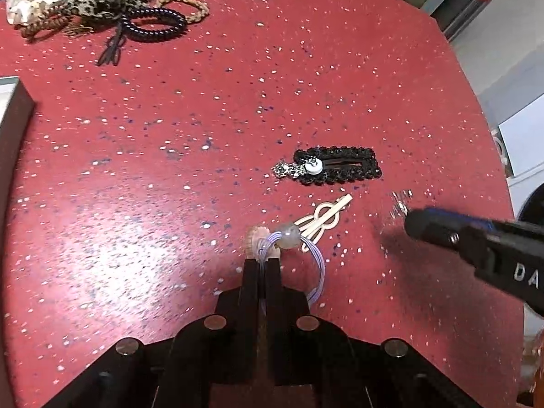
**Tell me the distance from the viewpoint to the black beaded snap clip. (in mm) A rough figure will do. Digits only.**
217

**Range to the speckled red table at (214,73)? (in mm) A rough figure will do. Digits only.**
224

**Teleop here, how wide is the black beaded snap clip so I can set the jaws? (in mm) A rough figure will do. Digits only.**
29

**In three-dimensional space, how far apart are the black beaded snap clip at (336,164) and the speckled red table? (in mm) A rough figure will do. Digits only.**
128

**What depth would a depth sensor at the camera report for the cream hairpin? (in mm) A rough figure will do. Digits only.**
201

